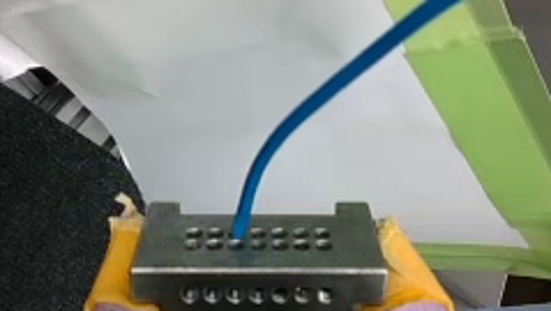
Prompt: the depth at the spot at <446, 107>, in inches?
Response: 11.0 in.

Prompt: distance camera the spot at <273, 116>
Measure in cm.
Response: 33.9 cm.

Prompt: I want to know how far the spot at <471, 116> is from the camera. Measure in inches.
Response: 10.9 in.

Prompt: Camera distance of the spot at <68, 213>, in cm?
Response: 45.5 cm.

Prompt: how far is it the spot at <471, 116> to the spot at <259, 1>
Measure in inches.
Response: 3.8 in.

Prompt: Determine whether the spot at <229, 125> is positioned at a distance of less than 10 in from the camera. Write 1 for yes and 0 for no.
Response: 0

